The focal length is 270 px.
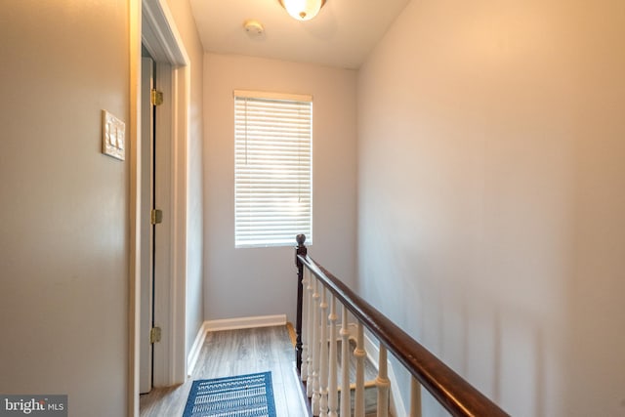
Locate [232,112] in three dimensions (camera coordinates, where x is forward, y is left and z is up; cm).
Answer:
(257, 77, 93)

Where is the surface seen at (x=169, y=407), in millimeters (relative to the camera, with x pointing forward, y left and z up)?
(1585, 854, -1189)

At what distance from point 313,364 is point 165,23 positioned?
6.44 feet

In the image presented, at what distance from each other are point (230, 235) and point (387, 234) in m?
1.47

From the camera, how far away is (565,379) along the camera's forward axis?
0.95m

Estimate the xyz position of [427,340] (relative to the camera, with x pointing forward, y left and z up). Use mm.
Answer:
(1717, -742, -852)

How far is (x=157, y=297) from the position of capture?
1.72m

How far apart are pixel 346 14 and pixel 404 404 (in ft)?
9.70

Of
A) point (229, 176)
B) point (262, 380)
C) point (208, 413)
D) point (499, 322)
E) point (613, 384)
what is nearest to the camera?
point (613, 384)

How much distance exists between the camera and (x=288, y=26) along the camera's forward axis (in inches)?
84.7

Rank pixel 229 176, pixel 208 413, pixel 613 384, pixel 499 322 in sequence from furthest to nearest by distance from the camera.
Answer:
1. pixel 229 176
2. pixel 208 413
3. pixel 499 322
4. pixel 613 384

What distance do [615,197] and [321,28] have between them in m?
2.16

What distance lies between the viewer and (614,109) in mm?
831

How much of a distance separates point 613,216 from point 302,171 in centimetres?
224

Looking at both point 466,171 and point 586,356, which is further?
point 466,171

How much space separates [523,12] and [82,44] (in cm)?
160

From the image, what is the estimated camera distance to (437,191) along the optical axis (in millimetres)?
1649

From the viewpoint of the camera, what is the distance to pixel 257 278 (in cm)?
264

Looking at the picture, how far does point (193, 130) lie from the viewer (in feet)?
6.81

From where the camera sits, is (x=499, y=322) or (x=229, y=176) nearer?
(x=499, y=322)

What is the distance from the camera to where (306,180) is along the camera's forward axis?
2775 millimetres

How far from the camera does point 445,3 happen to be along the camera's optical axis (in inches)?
61.6

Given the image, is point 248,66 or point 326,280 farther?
point 248,66
